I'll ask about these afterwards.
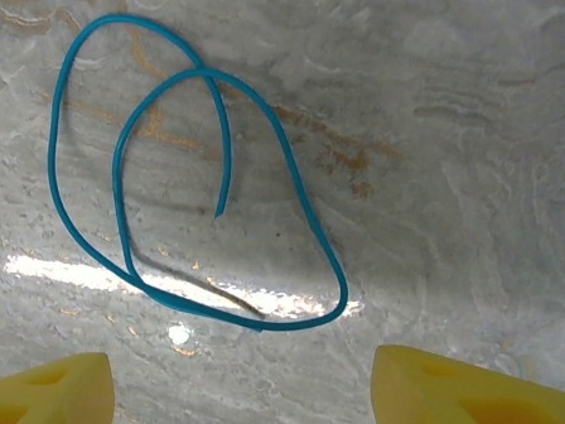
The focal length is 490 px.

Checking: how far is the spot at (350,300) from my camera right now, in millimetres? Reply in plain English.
It's 131 mm away.
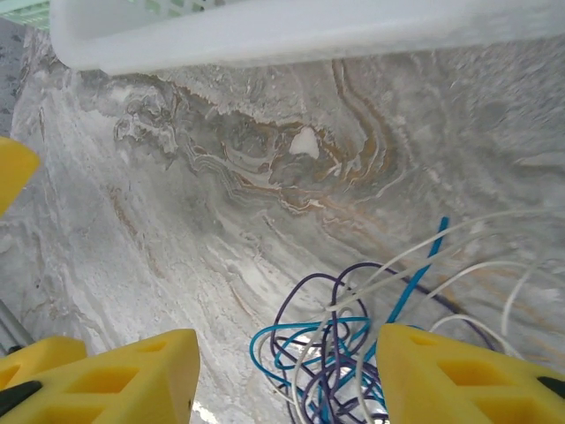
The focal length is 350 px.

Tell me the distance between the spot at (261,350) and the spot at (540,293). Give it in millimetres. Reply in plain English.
Roughly 153 mm.
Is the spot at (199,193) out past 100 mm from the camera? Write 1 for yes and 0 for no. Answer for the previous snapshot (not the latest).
1
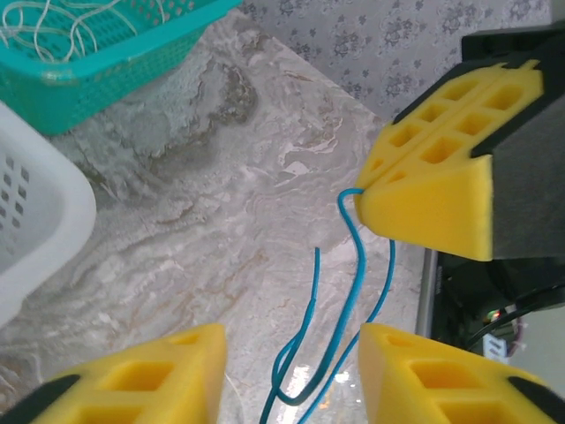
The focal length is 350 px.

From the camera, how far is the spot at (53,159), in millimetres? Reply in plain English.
Depth: 174 mm.
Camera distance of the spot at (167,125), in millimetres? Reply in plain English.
I'd say 358 mm.
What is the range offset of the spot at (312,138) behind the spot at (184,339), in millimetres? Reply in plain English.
I'd say 382 mm.
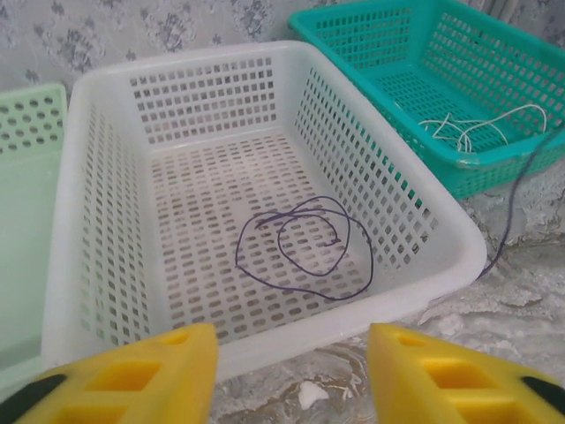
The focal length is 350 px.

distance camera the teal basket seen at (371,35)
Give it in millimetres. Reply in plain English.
534 mm, roughly.
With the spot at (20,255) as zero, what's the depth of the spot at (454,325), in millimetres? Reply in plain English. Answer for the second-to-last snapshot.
By about 182 mm.
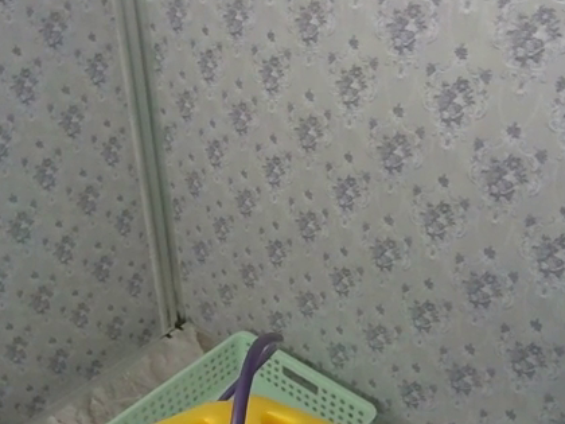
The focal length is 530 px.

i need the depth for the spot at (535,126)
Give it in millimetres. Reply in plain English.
The spot at (535,126) sits about 493 mm away.
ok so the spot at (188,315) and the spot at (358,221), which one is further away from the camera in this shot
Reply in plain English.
Farther: the spot at (188,315)
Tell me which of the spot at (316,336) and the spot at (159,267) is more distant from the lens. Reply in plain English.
It's the spot at (159,267).
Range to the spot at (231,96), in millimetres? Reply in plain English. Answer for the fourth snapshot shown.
That's 423 mm.
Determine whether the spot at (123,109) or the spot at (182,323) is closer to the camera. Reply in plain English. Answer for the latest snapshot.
That would be the spot at (123,109).
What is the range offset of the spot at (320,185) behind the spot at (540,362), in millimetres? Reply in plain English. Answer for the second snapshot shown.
The spot at (320,185) sits 63 mm further back.
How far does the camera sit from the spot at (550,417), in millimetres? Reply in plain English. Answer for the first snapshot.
Maybe 71 mm.
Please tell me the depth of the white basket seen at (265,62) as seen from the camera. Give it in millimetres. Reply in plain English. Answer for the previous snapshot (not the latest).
414 mm from the camera.
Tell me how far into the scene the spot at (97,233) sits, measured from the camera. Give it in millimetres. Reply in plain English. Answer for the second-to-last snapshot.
The depth is 252 mm.
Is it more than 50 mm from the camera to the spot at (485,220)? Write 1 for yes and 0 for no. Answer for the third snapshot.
1
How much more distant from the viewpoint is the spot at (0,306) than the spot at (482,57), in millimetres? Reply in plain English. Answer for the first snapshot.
I'd say 26 mm.
